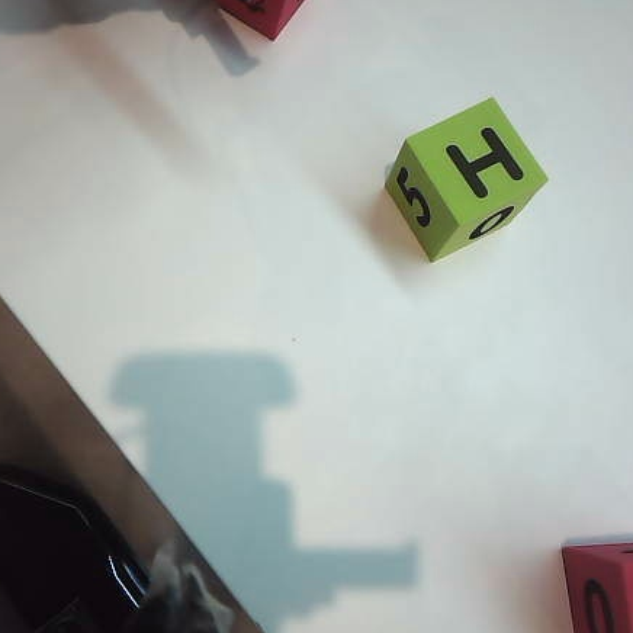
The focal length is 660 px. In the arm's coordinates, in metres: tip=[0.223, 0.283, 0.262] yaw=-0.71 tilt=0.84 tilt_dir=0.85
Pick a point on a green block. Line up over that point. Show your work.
Green block: at (462, 177)
Where the gripper would land: (220, 547)
Gap right in the picture ≈ 0.113 m
Gap up in the picture ≈ 0.171 m
Picture right, in the arm's axes = (cos(yaw), sin(yaw)) = (cos(-0.71), sin(-0.71)) = (0.758, -0.652)
Picture up, in the arm's axes = (-sin(yaw), cos(yaw)) = (0.652, 0.758)
Move = gap right * picture right + gap up * picture up = 0.113 * (0.758, -0.652) + 0.171 * (0.652, 0.758) = (0.197, 0.056) m
Goal = tip + move = (0.223, 0.283) + (0.197, 0.056) = (0.420, 0.339) m
Length of the move = sqrt(0.197^2 + 0.056^2) = 0.205 m
Lined up to begin with (within 0.02 m)? 0.205 >= 0.02, so no
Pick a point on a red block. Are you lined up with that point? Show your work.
Red block: at (630, 591)
Where the gripper would land: (220, 547)
Gap right in the picture ≈ 0.168 m
Gap up in the picture ≈ -0.013 m
Picture right, in the arm's axes = (cos(yaw), sin(yaw)) = (cos(-0.71), sin(-0.71)) = (0.758, -0.652)
Picture up, in the arm's axes = (-sin(yaw), cos(yaw)) = (0.652, 0.758)
Move = gap right * picture right + gap up * picture up = 0.168 * (0.758, -0.652) + (-0.013) * (0.652, 0.758) = (0.119, -0.119) m
Goal = tip + move = (0.223, 0.283) + (0.119, -0.119) = (0.342, 0.164) m
Length of the move = sqrt(0.119^2 + (-0.119)^2) = 0.168 m
Lined up (within 0.02 m)? 0.168 >= 0.02, so no
